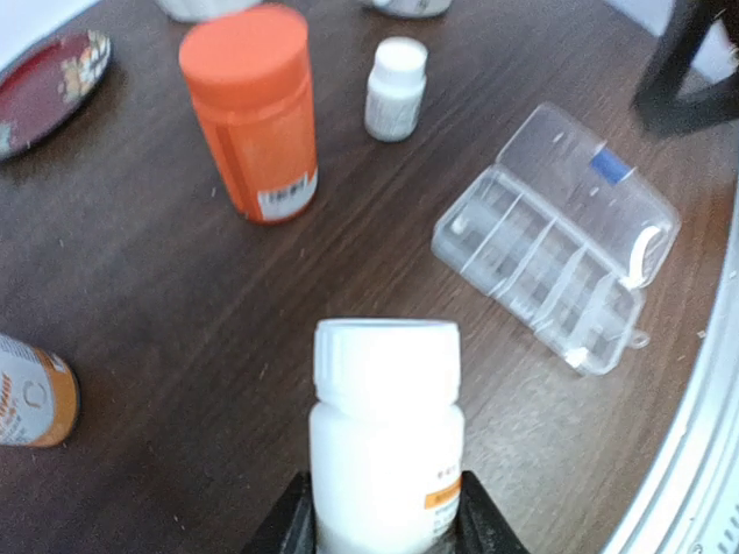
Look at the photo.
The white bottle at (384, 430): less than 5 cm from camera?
no
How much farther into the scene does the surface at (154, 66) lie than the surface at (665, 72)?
18.6 cm
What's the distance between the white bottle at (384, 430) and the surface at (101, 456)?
19.1 cm
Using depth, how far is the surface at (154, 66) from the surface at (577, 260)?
35.8 cm
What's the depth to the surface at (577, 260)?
21.7 cm
